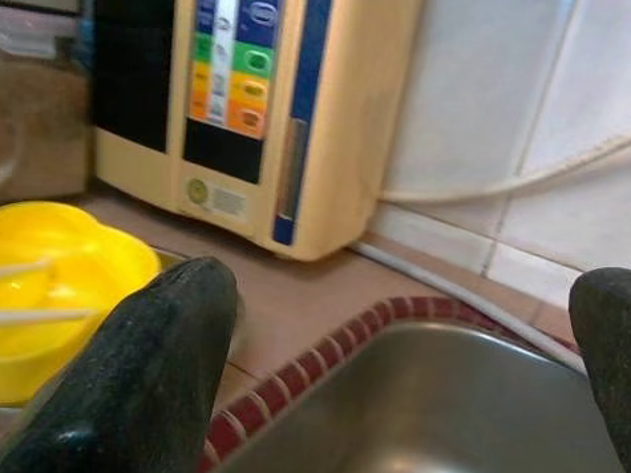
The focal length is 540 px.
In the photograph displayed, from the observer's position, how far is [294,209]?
36.8cm

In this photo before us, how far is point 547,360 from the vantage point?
1.215 ft

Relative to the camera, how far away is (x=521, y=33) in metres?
0.421

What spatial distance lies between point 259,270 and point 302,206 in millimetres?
64

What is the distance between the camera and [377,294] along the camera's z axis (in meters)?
0.402

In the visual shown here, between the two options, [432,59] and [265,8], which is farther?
[432,59]

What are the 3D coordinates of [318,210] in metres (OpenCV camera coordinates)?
(0.002, -0.018, 0.369)

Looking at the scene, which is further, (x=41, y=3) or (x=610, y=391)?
(x=41, y=3)

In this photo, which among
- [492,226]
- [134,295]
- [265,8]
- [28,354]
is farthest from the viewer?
[492,226]

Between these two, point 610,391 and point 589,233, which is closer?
point 610,391

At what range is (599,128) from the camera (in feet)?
1.318

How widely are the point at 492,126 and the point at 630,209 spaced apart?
129 mm

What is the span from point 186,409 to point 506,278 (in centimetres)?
42.8

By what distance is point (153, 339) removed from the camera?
69 millimetres

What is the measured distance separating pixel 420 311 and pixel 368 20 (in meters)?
0.208

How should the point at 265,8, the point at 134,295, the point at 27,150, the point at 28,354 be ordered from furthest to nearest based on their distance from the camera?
the point at 27,150
the point at 265,8
the point at 28,354
the point at 134,295

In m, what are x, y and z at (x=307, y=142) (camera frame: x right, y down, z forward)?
(-0.005, -0.061, 0.352)

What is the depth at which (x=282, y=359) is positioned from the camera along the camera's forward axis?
30.4cm

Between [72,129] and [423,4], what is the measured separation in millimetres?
305

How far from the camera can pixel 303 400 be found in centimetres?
29.3

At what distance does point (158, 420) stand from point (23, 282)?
24.0cm

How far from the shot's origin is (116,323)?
0.072m

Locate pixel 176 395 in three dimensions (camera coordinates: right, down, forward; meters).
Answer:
(-0.019, 0.021, 0.071)
